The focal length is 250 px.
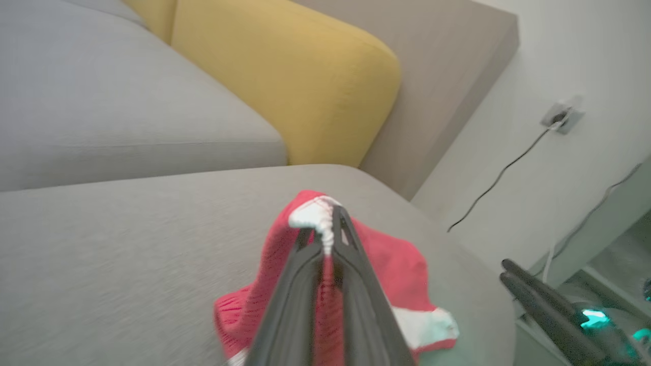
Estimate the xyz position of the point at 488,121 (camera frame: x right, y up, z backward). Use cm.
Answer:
(61.4, 27.4, -92.3)

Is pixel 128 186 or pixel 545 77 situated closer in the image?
pixel 128 186

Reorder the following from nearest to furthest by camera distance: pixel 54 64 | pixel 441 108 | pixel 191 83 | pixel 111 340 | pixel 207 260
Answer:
1. pixel 111 340
2. pixel 207 260
3. pixel 54 64
4. pixel 191 83
5. pixel 441 108

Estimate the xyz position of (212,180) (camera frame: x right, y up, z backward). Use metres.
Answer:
(-0.165, 0.021, -0.362)

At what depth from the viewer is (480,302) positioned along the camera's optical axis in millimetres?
392

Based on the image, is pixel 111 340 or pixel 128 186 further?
pixel 128 186

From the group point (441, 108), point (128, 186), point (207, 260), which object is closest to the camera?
point (207, 260)

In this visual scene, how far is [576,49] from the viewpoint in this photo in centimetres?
75.3

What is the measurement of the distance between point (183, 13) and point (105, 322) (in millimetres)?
1428

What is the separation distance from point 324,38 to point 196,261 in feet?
2.225

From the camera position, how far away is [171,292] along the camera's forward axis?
197 mm

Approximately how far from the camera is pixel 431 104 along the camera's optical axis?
0.806 metres

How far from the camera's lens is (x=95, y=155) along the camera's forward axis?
376 mm

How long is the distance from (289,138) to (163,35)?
3.540ft

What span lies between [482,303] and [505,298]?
0.311 feet

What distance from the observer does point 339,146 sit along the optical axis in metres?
0.781

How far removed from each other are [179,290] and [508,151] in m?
1.079

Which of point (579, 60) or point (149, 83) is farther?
point (579, 60)

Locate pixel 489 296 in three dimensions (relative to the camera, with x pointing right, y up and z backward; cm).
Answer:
(28.2, -17.6, -42.1)

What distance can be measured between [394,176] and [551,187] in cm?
53.0

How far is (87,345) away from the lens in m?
0.148

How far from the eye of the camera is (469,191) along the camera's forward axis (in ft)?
3.247

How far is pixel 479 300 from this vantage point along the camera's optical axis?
0.394 metres
